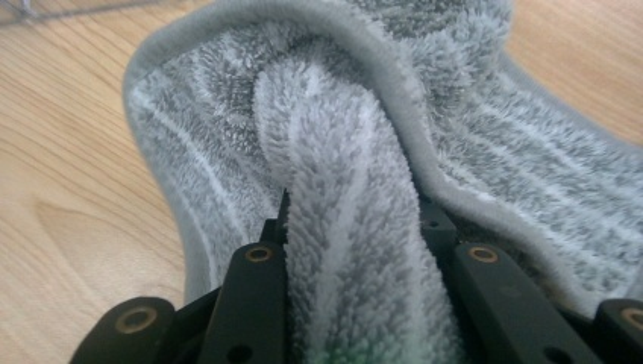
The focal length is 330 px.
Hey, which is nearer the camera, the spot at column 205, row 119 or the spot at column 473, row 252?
the spot at column 473, row 252
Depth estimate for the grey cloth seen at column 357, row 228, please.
approx. 7.0 cm
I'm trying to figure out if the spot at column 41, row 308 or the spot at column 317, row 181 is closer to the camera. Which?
the spot at column 317, row 181
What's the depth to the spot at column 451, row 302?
approx. 6.9 cm
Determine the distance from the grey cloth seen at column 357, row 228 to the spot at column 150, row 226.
approx. 9.2 cm
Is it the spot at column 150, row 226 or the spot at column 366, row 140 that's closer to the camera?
the spot at column 366, row 140
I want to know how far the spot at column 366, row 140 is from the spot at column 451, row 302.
approx. 4.0 cm
